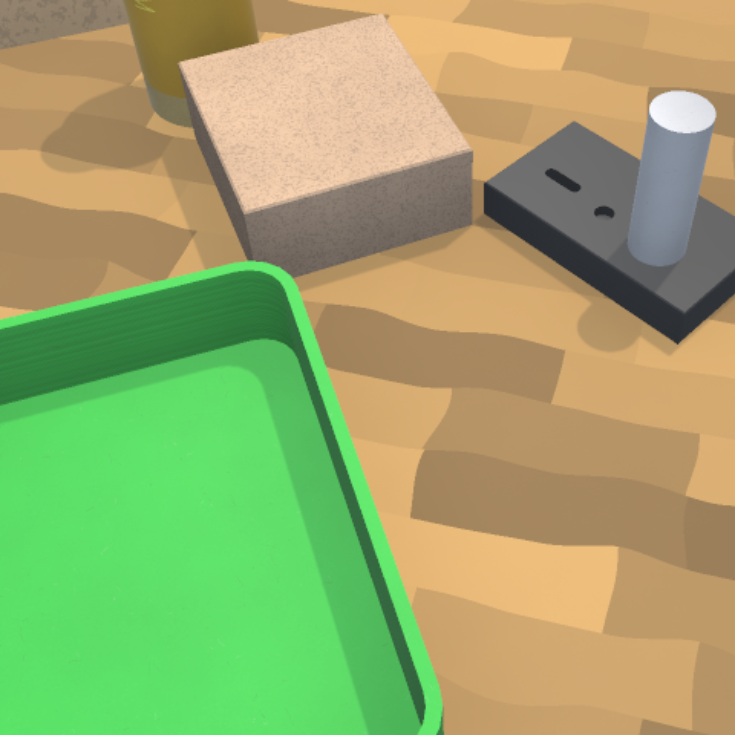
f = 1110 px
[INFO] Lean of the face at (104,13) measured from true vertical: 30°
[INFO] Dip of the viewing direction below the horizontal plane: 51°
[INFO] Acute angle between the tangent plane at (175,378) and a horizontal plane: 0°
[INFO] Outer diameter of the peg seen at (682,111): 0.02 metres
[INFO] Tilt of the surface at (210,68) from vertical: 90°
